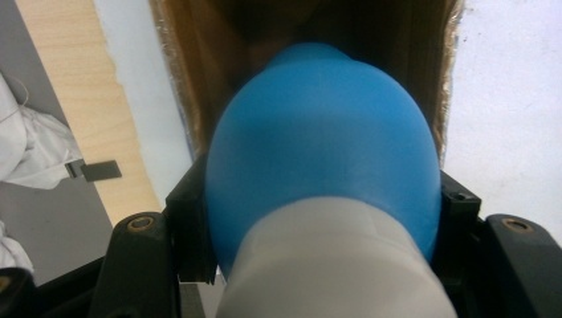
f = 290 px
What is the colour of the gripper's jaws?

The gripper's jaws are black.

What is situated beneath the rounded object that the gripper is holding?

An open box.

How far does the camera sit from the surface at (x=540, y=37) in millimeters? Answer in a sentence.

The depth of the surface at (x=540, y=37) is 236 millimeters.

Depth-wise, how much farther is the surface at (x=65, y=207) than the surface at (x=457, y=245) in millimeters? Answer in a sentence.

The depth offset of the surface at (x=65, y=207) relative to the surface at (x=457, y=245) is 1046 millimeters.

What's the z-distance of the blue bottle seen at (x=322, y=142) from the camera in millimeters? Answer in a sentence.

The z-distance from the camera to the blue bottle seen at (x=322, y=142) is 69 millimeters.

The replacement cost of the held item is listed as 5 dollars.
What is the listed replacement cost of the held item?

The listed replacement cost of the held item is 5 dollars.

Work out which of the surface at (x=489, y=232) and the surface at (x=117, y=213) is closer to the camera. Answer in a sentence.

Between the surface at (x=489, y=232) and the surface at (x=117, y=213), the lens is nearest to the surface at (x=489, y=232).

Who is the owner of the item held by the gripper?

The photo does not show who owns the item, so this cannot be determined.

